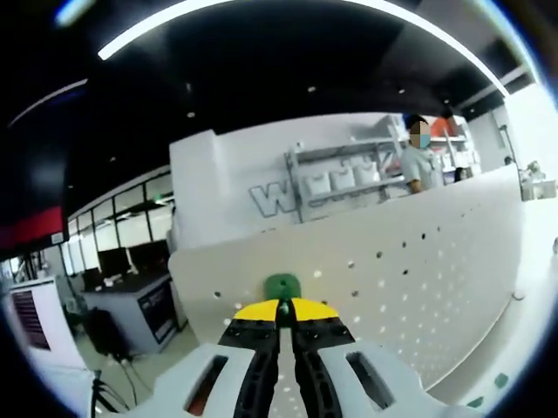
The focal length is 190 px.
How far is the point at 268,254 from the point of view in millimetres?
126

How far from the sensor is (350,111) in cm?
247.4

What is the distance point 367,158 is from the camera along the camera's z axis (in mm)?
2590

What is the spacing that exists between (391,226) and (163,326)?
231.9 cm

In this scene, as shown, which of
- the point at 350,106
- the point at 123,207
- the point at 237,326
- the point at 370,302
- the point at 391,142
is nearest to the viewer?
the point at 237,326

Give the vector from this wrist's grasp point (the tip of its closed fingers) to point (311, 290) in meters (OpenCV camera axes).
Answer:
(0.024, 0.006, 0.002)

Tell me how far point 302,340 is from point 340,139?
2.888 m

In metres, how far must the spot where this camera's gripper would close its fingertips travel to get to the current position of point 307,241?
0.037

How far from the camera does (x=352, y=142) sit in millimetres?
2034

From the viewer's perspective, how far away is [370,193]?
2397mm

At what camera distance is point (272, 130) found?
256.0cm

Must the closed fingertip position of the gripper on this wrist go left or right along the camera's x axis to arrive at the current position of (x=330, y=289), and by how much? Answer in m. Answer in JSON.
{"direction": "right", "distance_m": 0.039}

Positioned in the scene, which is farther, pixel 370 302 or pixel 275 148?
pixel 275 148

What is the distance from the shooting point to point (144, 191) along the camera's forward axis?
2.956 m

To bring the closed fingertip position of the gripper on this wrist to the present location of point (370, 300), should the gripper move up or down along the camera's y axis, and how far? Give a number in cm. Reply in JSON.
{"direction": "down", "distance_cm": 2.1}

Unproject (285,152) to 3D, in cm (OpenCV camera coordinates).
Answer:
(5.2, -86.5, 256.4)

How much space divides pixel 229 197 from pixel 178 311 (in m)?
1.693

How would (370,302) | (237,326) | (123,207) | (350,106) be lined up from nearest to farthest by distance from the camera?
(237,326) → (370,302) → (350,106) → (123,207)

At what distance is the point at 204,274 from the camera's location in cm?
12.4

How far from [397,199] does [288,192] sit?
2452 mm

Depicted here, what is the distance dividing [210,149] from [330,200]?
1759 millimetres

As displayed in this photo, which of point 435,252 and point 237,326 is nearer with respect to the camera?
point 237,326

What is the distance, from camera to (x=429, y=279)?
0.424 ft

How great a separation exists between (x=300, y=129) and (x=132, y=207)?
11.734 ft

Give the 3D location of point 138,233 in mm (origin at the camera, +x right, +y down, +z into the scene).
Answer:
(-2902, 419, 2899)

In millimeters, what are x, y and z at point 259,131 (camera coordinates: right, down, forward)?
(-336, -1224, 2561)
